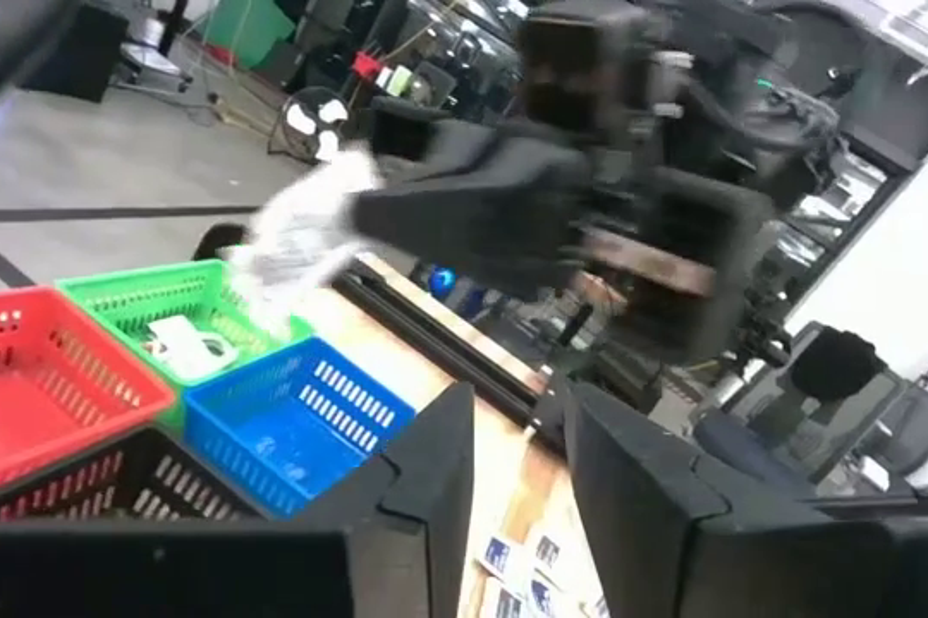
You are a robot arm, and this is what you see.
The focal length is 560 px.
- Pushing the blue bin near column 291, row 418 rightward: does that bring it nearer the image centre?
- Yes
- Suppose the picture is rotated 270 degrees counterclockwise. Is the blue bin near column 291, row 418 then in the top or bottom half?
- Top
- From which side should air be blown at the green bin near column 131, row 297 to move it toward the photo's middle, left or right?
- Left
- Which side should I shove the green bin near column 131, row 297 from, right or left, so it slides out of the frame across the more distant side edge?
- Left
